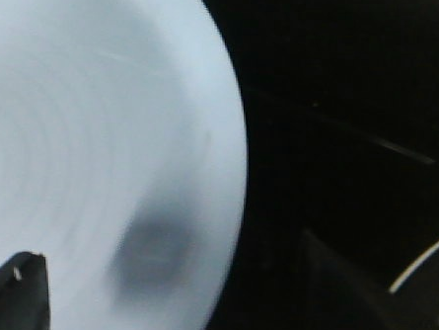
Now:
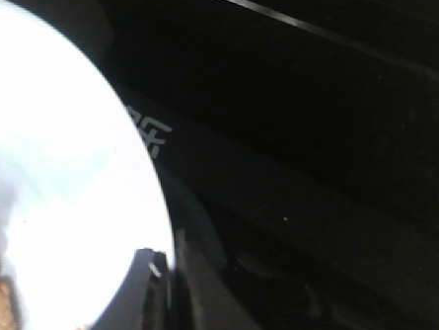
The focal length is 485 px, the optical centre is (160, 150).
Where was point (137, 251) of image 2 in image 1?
moved
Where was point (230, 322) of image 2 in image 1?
on the gripper
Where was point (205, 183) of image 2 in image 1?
out of view
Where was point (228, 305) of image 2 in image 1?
on the gripper
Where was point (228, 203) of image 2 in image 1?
out of view
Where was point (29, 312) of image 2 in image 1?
out of view
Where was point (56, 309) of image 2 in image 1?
out of view
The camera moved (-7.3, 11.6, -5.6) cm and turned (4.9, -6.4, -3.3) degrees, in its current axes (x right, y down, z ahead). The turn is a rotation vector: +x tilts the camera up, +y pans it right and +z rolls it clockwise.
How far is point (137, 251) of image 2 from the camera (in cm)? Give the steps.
In image 1: it moved, so can't triangulate
Depth by eye ≈ 11.1 cm
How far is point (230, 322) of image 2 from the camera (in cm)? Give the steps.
In image 1: it moves with the camera, so can't triangulate
Depth by eye ≈ 8.0 cm
